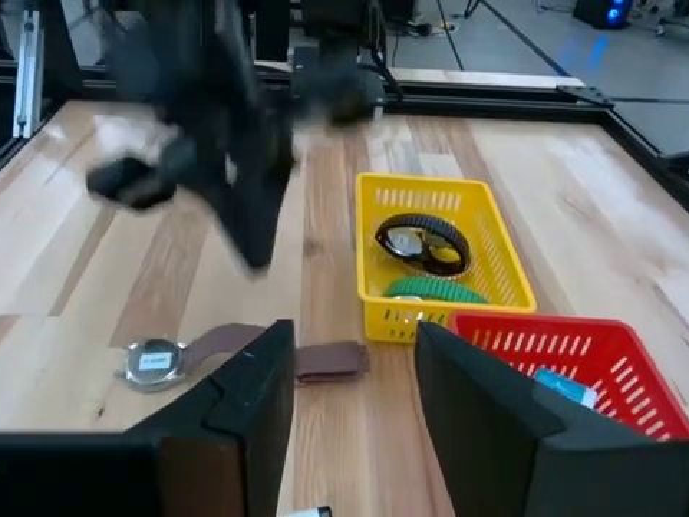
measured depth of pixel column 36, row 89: 52.6 cm.
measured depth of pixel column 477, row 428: 7.5 cm.
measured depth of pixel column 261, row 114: 26.4 cm.
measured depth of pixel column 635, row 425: 27.4 cm.
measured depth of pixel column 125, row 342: 31.7 cm.
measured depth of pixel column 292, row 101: 26.3 cm.
